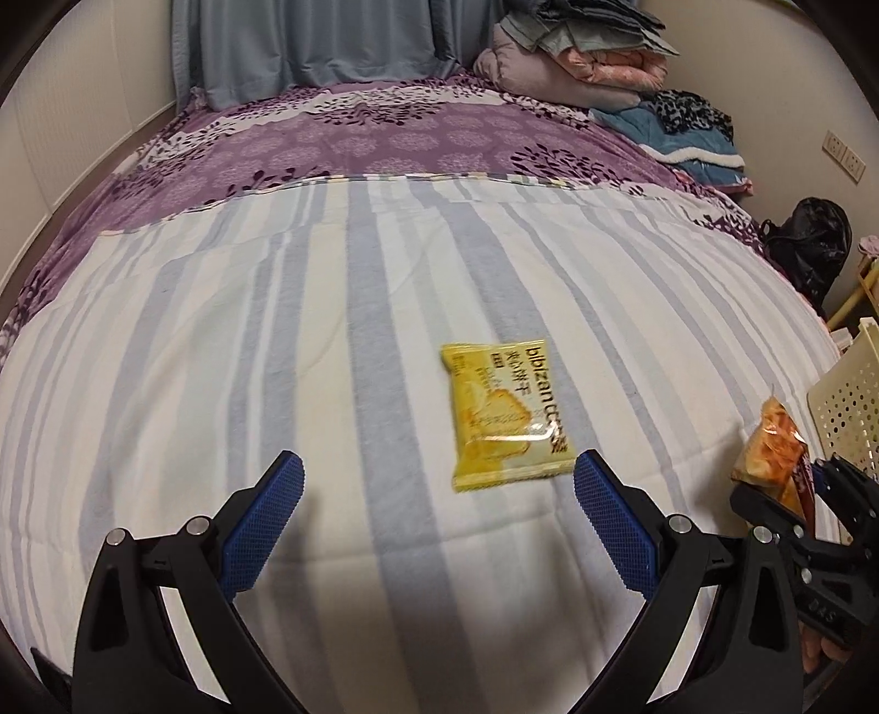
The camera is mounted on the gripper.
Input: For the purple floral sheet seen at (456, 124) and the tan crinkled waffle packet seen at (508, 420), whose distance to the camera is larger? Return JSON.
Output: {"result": "purple floral sheet"}
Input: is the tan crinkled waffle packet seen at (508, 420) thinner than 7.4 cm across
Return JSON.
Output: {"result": true}
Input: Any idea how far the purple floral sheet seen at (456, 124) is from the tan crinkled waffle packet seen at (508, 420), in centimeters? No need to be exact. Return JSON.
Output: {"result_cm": 73}
